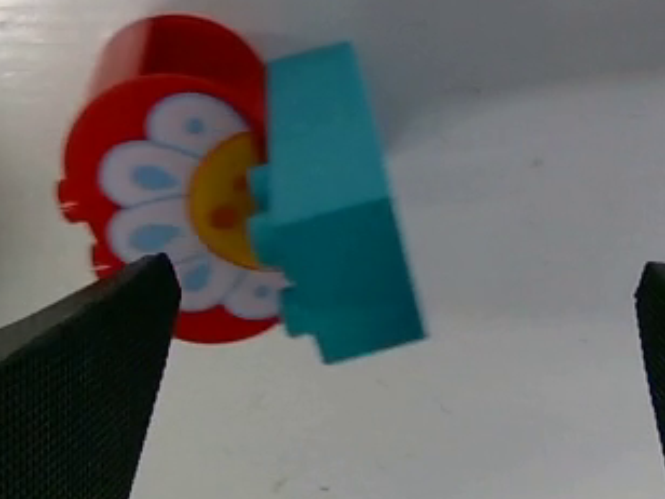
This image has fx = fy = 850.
1. Locate the teal-blue brick seen at <337, 206> first; is the red round flower-printed lego seen at <169, 186> on its left or right side in the image?
1. left 2. right
1.
2. Does the teal-blue brick seen at <337, 206> measure less than 1.1 cm in width?
1. Yes 2. No
2.
